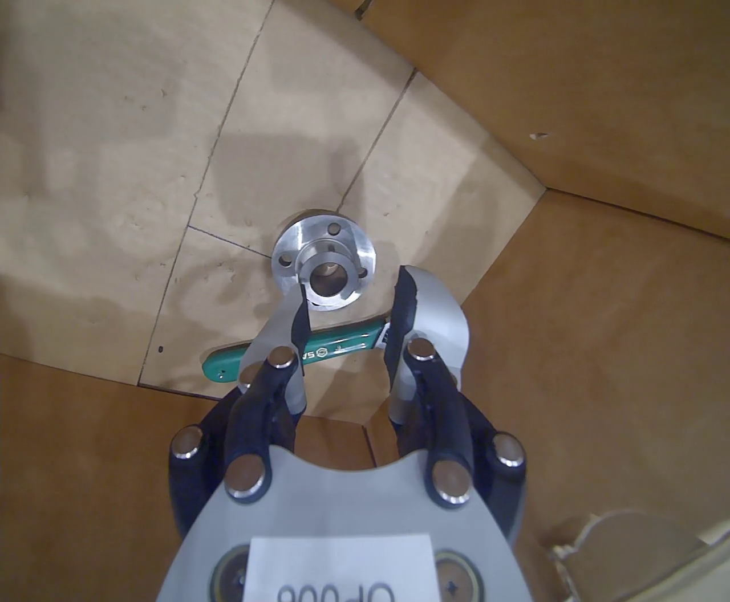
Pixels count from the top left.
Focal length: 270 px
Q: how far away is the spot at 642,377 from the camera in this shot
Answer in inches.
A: 4in or so.
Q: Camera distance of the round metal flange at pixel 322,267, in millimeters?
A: 147mm.
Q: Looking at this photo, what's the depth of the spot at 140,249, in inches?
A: Somewhere near 5in.
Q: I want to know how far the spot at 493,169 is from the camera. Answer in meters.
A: The depth is 0.15m.
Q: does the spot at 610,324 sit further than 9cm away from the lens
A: Yes
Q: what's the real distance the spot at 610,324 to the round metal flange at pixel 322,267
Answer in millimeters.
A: 138mm
